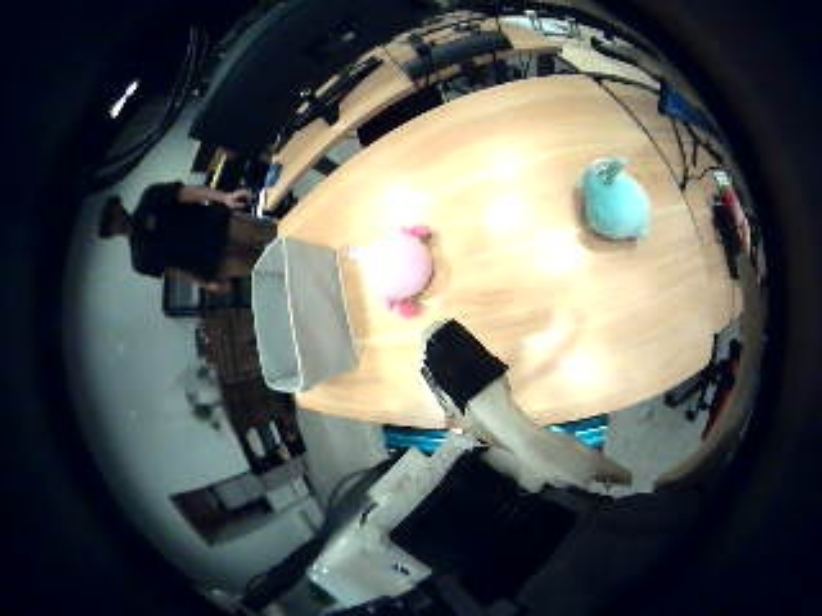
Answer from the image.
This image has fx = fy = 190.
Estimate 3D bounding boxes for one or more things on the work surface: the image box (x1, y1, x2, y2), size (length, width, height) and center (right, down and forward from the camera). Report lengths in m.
1. pink plush toy: [352, 226, 434, 318]; [0.139, 0.118, 0.095]; [-0.002, -0.067, 0.338] m

